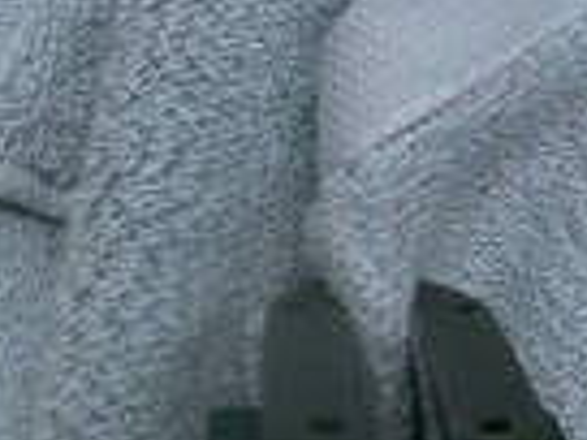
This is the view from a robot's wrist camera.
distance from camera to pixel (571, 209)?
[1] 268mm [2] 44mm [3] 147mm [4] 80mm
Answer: [3]
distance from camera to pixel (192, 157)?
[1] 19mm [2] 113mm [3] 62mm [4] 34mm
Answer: [2]
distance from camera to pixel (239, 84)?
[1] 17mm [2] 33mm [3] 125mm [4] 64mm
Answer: [3]
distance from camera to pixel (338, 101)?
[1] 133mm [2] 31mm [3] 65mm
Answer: [1]
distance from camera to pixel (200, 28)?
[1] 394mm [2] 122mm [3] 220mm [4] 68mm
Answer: [2]
